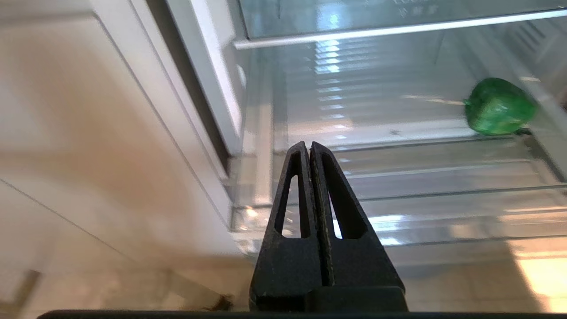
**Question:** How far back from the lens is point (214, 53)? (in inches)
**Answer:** The depth is 16.4 in.

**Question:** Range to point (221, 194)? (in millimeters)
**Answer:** That's 766 mm.

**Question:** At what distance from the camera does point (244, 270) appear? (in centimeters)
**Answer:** I'd estimate 120.9 cm.

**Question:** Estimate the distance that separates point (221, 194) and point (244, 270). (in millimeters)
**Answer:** ~580 mm

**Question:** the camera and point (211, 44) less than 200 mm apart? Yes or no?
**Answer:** no

